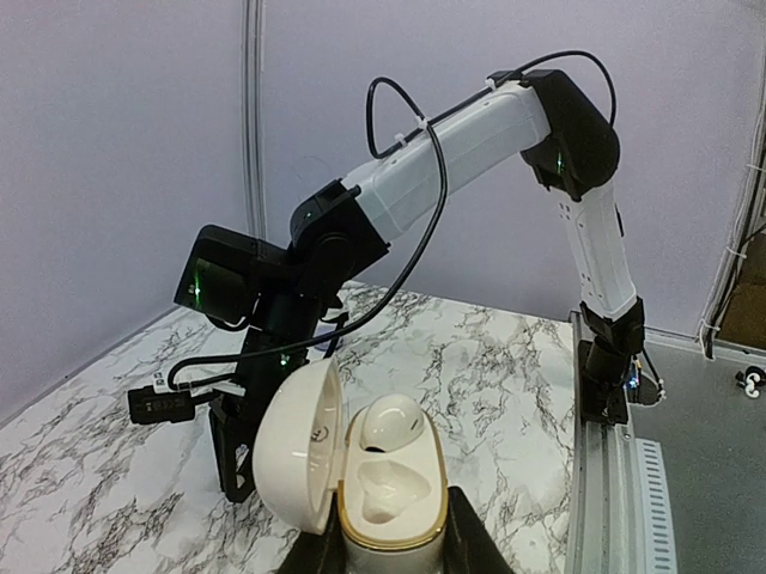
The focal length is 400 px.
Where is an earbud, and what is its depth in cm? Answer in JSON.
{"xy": [395, 419], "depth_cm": 9.4}
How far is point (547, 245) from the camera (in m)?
0.714
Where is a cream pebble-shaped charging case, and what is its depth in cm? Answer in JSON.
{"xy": [391, 493], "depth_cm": 7.8}
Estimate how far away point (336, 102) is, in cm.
75.0
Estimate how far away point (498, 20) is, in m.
0.576
